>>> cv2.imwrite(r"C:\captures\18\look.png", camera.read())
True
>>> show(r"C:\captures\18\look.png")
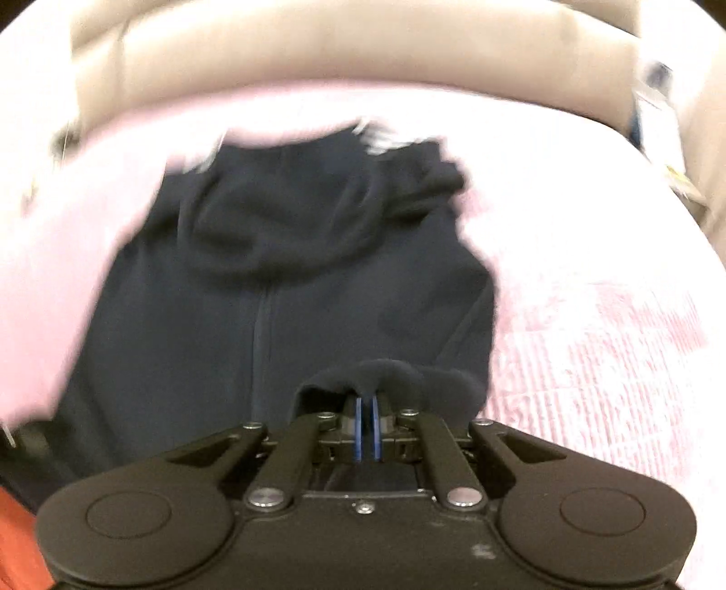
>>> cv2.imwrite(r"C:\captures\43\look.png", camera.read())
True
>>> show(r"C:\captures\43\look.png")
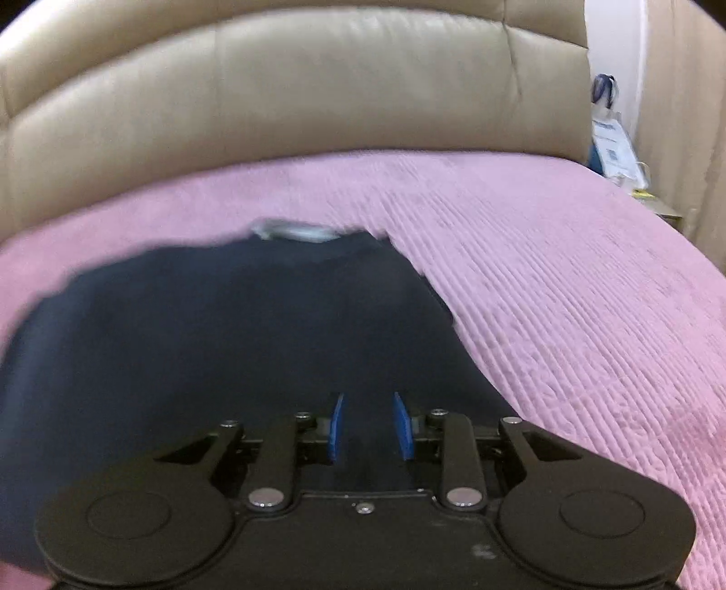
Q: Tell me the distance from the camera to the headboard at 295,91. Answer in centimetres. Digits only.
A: 56.3
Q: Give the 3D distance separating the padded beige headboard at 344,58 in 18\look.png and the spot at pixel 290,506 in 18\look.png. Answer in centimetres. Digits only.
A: 95.5
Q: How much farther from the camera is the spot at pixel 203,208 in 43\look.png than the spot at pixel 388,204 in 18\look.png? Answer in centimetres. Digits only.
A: 8.8
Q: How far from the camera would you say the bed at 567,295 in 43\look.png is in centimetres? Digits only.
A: 32.0
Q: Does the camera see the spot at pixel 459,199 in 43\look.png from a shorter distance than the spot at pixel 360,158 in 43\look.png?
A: yes
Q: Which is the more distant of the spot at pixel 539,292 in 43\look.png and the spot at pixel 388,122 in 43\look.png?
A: spot at pixel 388,122 in 43\look.png
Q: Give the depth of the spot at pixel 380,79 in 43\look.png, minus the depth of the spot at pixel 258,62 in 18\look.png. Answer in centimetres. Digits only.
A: -11.0
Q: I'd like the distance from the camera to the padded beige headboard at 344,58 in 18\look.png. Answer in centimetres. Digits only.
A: 69.6
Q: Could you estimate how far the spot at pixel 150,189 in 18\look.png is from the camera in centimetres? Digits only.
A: 51.3
